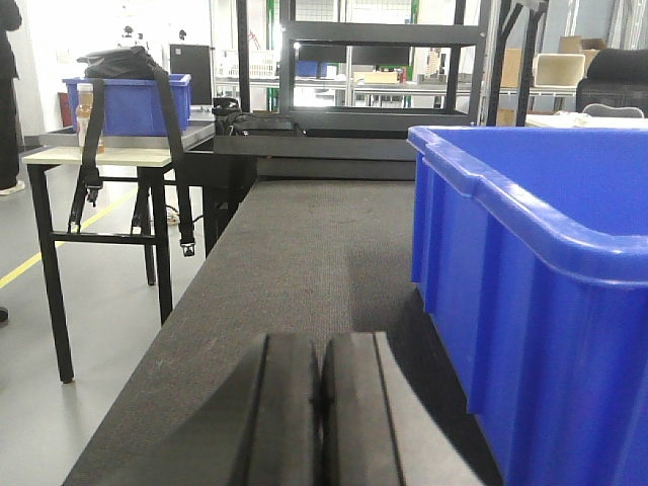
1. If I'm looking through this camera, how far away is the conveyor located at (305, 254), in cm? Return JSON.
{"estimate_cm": 62.7}
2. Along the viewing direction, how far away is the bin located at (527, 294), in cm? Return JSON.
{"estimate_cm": 24.9}
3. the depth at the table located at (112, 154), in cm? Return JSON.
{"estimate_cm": 140.0}
